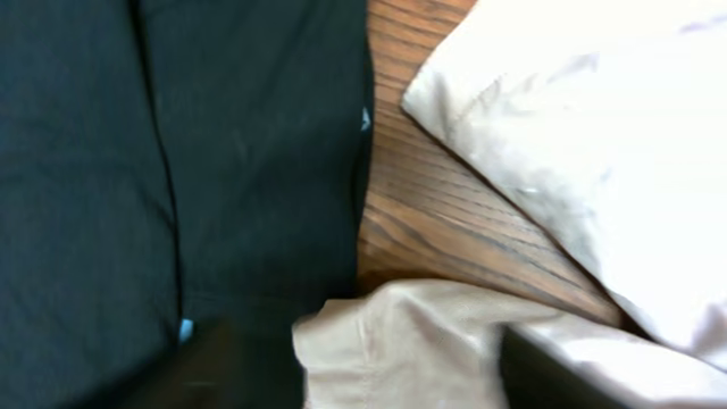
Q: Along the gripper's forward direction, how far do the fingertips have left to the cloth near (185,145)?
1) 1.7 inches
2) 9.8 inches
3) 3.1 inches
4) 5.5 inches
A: 3
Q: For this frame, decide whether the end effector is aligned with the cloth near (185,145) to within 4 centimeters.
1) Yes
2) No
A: 2
